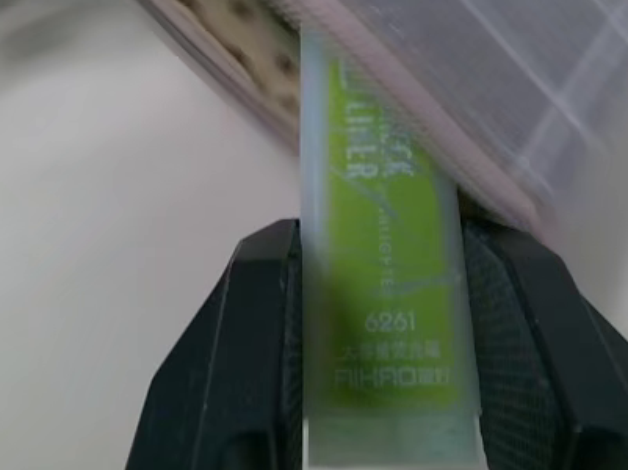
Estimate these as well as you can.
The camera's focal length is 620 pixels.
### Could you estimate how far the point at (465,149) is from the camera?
About 87 millimetres.

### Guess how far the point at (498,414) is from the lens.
About 75 millimetres.

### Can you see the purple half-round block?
No.

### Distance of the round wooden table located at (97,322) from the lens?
No round wooden table in view, so I can't say.

